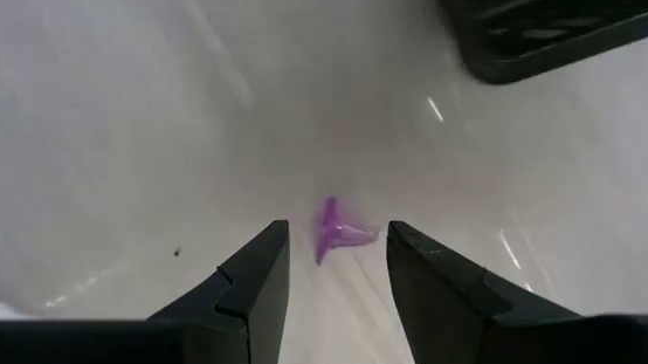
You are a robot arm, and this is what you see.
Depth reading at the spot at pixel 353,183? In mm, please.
133 mm
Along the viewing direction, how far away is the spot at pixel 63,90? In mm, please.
130 mm
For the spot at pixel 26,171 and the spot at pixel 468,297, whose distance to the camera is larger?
The spot at pixel 26,171
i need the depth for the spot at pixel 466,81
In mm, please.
124 mm
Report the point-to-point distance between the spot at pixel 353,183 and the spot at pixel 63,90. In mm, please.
107 mm
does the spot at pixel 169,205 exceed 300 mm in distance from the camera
No
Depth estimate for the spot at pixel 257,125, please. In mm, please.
130 mm
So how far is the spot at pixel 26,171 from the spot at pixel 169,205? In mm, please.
56 mm
